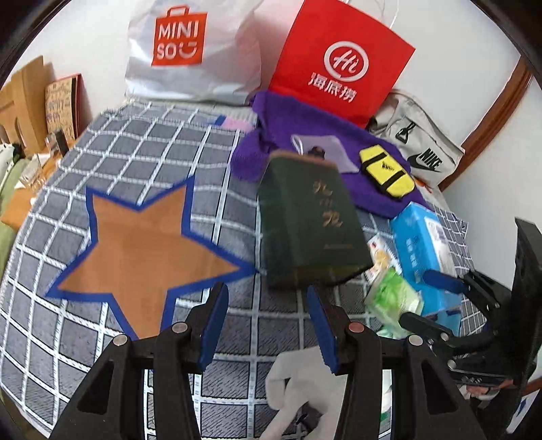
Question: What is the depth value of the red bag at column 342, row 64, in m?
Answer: Estimated at 0.267 m.

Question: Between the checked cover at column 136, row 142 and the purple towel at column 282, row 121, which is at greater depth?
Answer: The purple towel, it's more distant.

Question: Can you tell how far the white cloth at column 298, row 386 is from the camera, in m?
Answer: Estimated at 0.142 m.

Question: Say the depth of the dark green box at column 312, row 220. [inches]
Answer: Maybe 6.1 in.

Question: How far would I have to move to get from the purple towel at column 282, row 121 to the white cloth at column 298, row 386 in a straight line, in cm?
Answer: I'd say 37.9 cm.

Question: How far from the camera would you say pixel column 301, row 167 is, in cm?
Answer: It's about 18.5 cm away.

